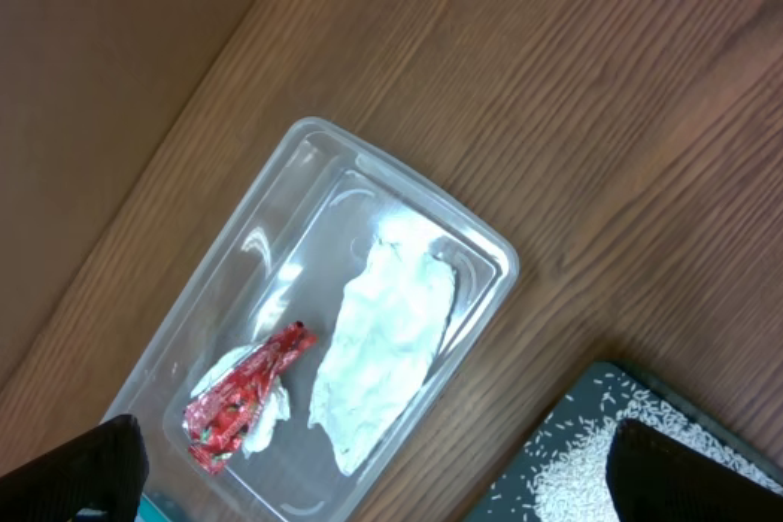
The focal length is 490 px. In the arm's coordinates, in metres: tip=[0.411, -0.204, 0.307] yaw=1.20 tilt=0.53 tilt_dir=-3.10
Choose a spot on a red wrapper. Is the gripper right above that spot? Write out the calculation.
Red wrapper: pixel (221, 415)
Going straight down, the gripper lands at: (462, 328)
Offset right in the picture ≈ -0.195 m
Offset up in the picture ≈ -0.073 m
Picture right, in the arm's axes = (cos(yaw), sin(yaw)) = (cos(1.20), sin(1.20)) = (0.362, 0.932)
Picture up, in the arm's axes = (-sin(yaw), cos(yaw)) = (-0.932, 0.362)
Move = offset right * picture right + offset up * picture up = -0.195 * (0.362, 0.932) + (-0.073) * (-0.932, 0.362) = (-0.003, -0.208) m
New position = tip + move = (0.411, -0.204) + (-0.003, -0.208) = (0.408, -0.412) m
Distance to move = sqrt((-0.003)^2 + (-0.208)^2) = 0.208 m
Lined up (within 0.02 m)? 0.208 >= 0.02, so no
